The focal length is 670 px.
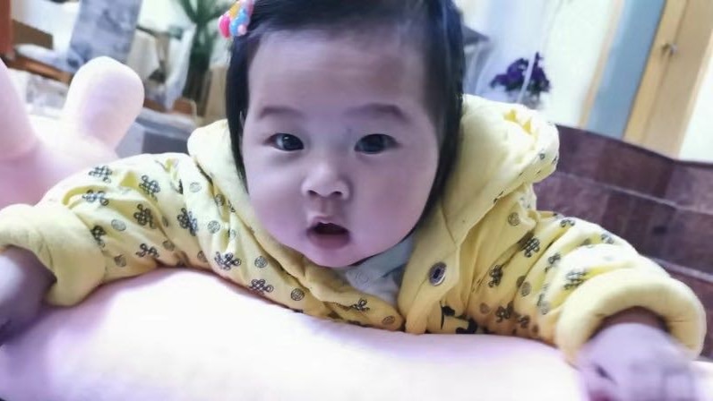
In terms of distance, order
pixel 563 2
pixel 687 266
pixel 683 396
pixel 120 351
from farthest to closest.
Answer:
1. pixel 563 2
2. pixel 687 266
3. pixel 120 351
4. pixel 683 396

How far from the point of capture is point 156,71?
2.40m

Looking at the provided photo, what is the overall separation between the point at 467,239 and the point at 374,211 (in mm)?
111

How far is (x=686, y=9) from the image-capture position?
2303 millimetres

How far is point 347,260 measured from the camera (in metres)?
0.56

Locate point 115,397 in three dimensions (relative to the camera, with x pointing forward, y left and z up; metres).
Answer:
(0.46, 0.16, -0.13)

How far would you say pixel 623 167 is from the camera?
1.75 metres

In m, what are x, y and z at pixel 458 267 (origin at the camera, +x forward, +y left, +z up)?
(0.57, -0.09, -0.06)

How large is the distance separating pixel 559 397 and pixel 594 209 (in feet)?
4.38

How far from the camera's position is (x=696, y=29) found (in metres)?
2.29

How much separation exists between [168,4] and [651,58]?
5.71ft

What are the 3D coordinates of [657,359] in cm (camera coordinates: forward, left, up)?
(41, -18, -10)

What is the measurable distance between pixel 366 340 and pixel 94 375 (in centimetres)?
20

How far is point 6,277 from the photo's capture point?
52cm

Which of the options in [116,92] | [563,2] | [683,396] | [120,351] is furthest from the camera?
[563,2]

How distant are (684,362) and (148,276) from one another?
16.8 inches

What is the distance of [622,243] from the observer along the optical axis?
56 centimetres

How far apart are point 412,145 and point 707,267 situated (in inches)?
56.5

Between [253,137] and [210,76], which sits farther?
[210,76]

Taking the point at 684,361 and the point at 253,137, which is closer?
the point at 684,361

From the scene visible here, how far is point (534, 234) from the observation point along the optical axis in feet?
1.94

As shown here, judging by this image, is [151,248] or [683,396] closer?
[683,396]

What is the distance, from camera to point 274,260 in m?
0.61
